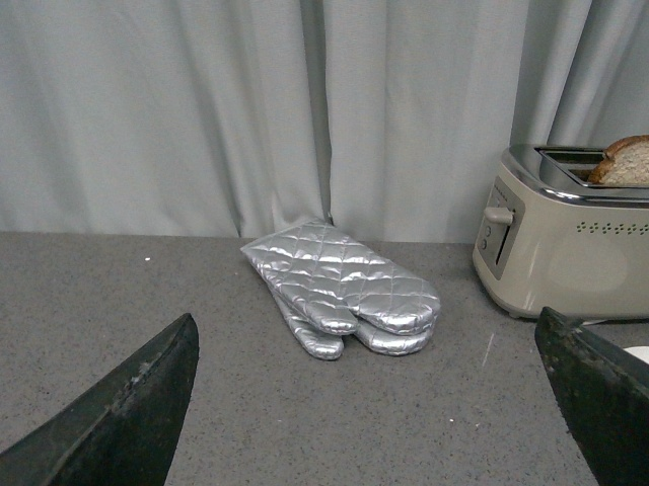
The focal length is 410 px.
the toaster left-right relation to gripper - Right
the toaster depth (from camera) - 442 mm
